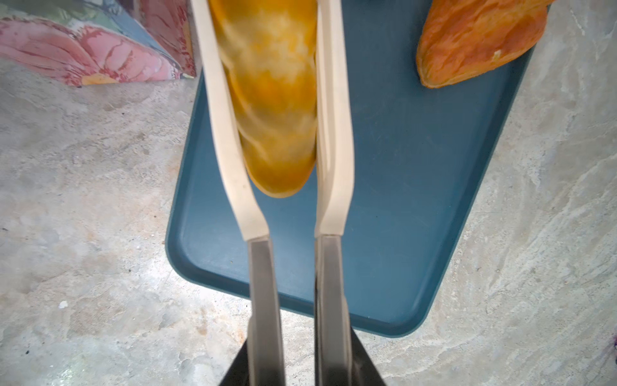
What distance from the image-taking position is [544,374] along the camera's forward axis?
26.0 centimetres

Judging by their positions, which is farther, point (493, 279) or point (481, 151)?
point (493, 279)

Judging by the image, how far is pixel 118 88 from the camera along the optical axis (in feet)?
0.630

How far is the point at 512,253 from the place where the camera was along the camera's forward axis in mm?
235

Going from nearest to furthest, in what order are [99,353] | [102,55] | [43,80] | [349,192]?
[349,192] → [102,55] → [43,80] → [99,353]

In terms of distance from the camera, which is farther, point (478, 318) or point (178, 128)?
point (478, 318)

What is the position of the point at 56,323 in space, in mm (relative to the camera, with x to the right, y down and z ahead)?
(-244, 108, 218)

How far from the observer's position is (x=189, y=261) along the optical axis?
21.4 cm

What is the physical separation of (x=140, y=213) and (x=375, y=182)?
0.748ft

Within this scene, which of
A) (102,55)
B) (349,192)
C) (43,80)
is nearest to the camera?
(349,192)

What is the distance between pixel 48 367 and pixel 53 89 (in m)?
0.259

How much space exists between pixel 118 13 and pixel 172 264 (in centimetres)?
17.1

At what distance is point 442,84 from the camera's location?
0.613ft

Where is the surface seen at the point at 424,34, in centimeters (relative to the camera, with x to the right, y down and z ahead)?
(10.3, -13.2, 17.5)

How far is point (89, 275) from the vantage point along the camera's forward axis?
21.3 cm

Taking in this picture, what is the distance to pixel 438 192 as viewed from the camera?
21.5cm

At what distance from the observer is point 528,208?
9.00 inches

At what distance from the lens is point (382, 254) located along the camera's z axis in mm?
221

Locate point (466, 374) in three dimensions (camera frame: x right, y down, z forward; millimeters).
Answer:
(201, 182, 254)

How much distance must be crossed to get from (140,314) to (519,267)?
1.339ft

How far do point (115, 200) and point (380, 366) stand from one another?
32.2 cm

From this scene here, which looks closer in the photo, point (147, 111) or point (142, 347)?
point (147, 111)

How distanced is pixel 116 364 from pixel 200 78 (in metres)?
0.284
